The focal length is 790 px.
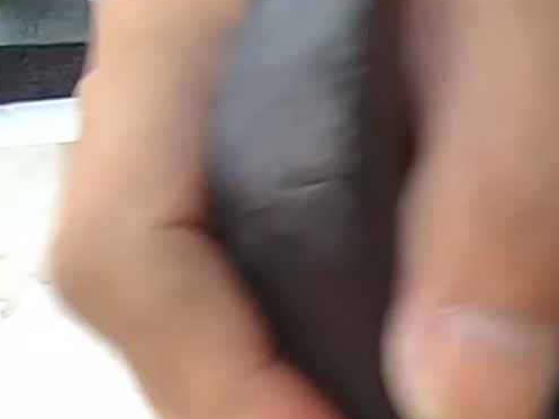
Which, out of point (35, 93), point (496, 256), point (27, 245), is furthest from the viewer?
point (35, 93)

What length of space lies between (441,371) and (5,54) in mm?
304

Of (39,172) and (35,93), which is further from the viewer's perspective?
(35,93)

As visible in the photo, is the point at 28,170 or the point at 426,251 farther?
the point at 28,170

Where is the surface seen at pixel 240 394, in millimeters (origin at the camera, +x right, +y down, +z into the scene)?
(-5, 23, 100)

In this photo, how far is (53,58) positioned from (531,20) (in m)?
0.28

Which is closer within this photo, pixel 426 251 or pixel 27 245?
pixel 426 251

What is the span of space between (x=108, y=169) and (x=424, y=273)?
4.2 centimetres

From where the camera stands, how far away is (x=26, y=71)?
1.168 feet

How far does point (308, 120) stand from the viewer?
9.8 cm

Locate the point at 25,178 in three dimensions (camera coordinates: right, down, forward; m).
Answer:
(-0.106, -0.013, 0.323)

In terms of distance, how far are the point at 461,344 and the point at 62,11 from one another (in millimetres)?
321

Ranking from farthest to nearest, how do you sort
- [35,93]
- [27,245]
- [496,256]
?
[35,93] → [27,245] → [496,256]

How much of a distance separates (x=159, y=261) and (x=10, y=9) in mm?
313

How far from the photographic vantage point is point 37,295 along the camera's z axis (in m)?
0.28

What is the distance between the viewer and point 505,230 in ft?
0.32

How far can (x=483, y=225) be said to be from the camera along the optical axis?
9.8 centimetres

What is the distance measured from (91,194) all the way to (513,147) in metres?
0.05

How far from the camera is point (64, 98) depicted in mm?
364

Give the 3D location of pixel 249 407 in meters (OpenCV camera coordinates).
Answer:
(-0.004, 0.025, 0.100)

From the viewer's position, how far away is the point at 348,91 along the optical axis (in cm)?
9.7

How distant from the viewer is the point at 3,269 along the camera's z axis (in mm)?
294

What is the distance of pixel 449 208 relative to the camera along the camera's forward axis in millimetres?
99
